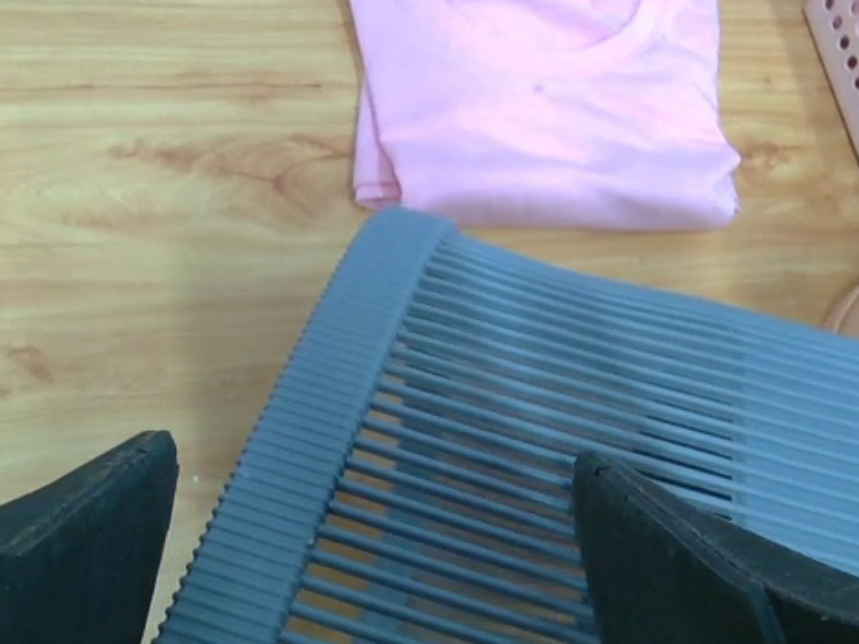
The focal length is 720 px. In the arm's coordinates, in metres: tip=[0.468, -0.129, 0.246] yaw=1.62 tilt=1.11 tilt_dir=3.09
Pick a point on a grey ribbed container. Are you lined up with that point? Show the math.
Grey ribbed container: at (377, 641)
Going straight down, the gripper lands at: (283, 506)
Error right in the image ≈ 0.005 m
Error up in the image ≈ -0.037 m
Image right, in the arm's axes = (cos(yaw), sin(yaw)) = (cos(1.62), sin(1.62)) = (-0.049, 0.999)
Image up, in the arm's axes = (-sin(yaw), cos(yaw)) = (-0.999, -0.049)
Move = error right × image right + error up × image up = 0.005 × (-0.049, 0.999) + (-0.037) × (-0.999, -0.049) = (0.037, 0.007) m
New position = tip + move = (0.468, -0.129) + (0.037, 0.007) = (0.505, -0.122) m
Length of the move = √(0.037² + 0.007²) = 0.038 m
Lined up (within 0.02 m)? 0.038 ≥ 0.02, so no
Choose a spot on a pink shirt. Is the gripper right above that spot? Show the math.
Pink shirt: at (558, 103)
Going straight down, the gripper lands at: (283, 506)
Error right in the image ≈ 0.144 m
Error up in the image ≈ 0.233 m
Image right, in the arm's axes = (cos(yaw), sin(yaw)) = (cos(1.62), sin(1.62)) = (-0.049, 0.999)
Image up, in the arm's axes = (-sin(yaw), cos(yaw)) = (-0.999, -0.049)
Move = error right × image right + error up × image up = 0.144 × (-0.049, 0.999) + 0.233 × (-0.999, -0.049) = (-0.240, 0.132) m
New position = tip + move = (0.468, -0.129) + (-0.240, 0.132) = (0.228, 0.003) m
Length of the move = √((-0.240)² + 0.132²) = 0.274 m
Lined up (within 0.02 m)? 0.274 ≥ 0.02, so no
